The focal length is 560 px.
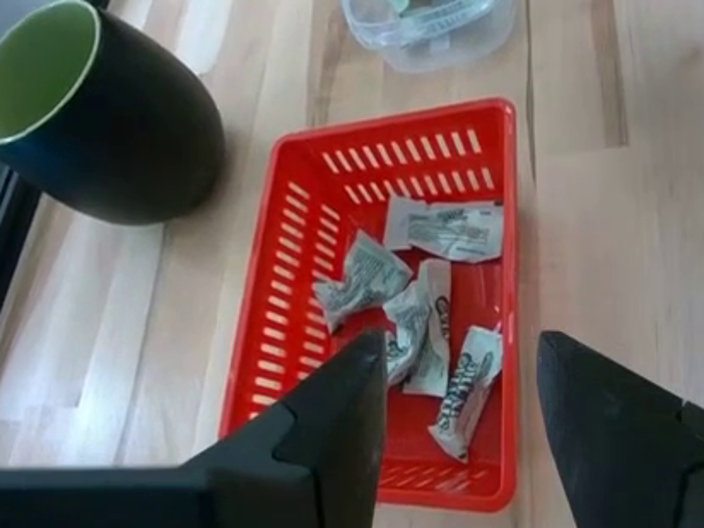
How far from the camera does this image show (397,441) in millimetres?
238

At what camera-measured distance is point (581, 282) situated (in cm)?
22.9

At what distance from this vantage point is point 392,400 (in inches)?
9.66

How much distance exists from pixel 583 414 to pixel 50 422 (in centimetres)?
34.0

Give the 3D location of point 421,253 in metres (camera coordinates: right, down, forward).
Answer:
(0.034, -0.005, 0.263)

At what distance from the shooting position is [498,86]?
0.940ft

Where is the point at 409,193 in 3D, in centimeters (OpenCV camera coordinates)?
(2.9, -3.4, 27.0)

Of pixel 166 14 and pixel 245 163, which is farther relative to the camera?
pixel 166 14

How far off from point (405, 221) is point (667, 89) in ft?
0.453

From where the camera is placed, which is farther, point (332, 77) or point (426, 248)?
point (332, 77)

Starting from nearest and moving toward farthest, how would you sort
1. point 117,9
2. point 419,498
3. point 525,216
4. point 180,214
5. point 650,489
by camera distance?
point 650,489, point 419,498, point 525,216, point 180,214, point 117,9

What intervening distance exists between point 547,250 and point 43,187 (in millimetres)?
251

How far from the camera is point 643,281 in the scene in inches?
8.58

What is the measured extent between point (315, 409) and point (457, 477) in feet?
0.498

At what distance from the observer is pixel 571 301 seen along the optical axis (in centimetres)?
22.9

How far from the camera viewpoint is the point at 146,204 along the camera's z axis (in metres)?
0.315

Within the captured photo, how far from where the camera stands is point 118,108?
0.276 m

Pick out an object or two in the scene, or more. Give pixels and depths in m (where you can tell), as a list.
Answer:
- red basket [375,305]: 0.261 m
- dark green cup [103,108]: 0.271 m
- clear tub [434,29]
